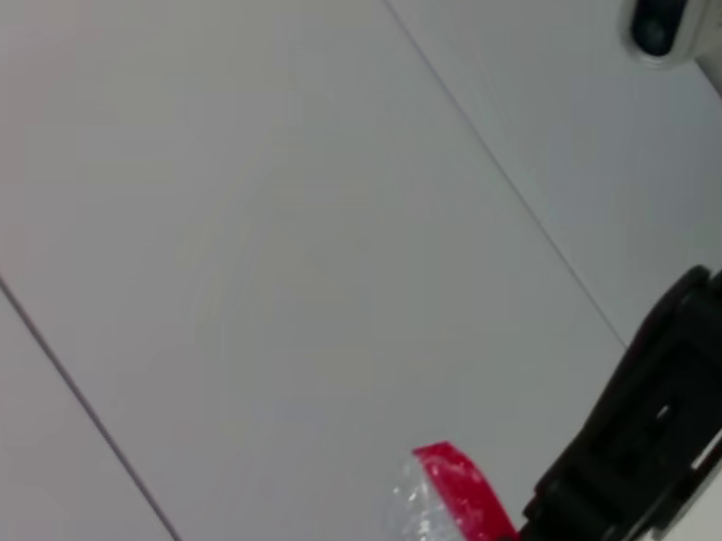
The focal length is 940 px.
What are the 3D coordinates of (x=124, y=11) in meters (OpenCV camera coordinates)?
(-0.127, -0.139, 0.514)

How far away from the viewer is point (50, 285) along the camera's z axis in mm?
433

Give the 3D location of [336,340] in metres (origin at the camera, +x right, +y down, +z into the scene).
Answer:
(-0.014, 0.039, 0.516)

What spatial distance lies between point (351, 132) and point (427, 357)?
0.147 m

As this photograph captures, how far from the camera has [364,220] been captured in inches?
22.11

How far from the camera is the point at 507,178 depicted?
0.656 meters

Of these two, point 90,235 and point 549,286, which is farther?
point 549,286

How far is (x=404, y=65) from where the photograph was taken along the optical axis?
63.2cm

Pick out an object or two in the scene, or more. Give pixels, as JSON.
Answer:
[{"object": "red strip", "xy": [475, 506]}]

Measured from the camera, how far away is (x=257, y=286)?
1.637 feet

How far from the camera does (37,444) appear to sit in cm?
40.3

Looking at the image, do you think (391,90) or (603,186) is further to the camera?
(603,186)

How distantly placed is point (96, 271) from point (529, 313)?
0.956ft

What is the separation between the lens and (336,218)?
0.549 m

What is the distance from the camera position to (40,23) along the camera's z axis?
48.1 cm

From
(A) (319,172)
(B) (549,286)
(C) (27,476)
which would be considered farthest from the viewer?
(B) (549,286)

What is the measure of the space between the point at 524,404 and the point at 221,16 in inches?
11.64

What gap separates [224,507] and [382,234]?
19.8 cm
